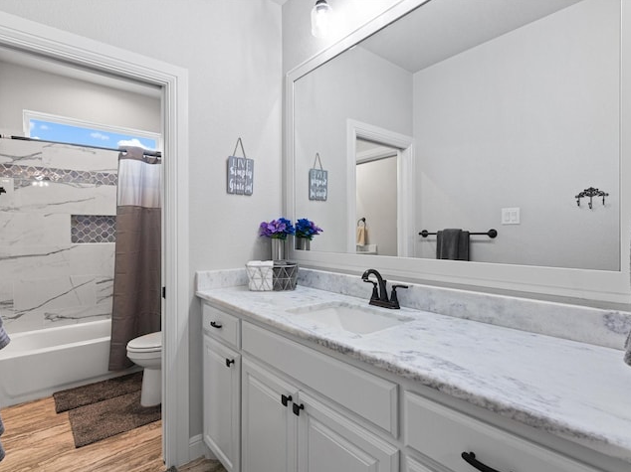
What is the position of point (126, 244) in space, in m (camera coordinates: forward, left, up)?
(2.85, 1.58, -0.07)

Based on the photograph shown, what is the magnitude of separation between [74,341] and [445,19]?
356cm

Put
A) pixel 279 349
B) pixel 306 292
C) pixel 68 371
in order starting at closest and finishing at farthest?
pixel 279 349
pixel 306 292
pixel 68 371

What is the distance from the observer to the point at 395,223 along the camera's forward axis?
1.59m

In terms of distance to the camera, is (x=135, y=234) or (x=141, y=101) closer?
(x=135, y=234)

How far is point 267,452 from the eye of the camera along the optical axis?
130 cm

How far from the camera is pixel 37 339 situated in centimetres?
281

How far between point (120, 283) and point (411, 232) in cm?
248

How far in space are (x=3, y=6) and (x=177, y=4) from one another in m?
0.73

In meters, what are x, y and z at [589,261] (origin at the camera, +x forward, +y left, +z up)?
(1.00, -0.81, -0.08)

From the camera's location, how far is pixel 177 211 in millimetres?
1781

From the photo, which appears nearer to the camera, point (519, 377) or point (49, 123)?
point (519, 377)

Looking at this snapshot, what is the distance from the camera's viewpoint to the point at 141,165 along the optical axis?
2931 mm

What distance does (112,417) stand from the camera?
2.18 metres

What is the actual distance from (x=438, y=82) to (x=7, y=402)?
325cm

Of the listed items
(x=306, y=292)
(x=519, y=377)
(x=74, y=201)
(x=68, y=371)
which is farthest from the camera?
(x=74, y=201)

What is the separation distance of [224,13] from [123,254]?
2.01 meters

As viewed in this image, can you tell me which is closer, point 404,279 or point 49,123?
point 404,279

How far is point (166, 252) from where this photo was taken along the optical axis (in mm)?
1775

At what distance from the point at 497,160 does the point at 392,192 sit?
49cm

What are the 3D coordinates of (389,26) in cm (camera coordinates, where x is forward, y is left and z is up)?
(156, -34, 96)

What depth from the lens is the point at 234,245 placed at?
2003mm

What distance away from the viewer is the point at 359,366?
0.92 metres
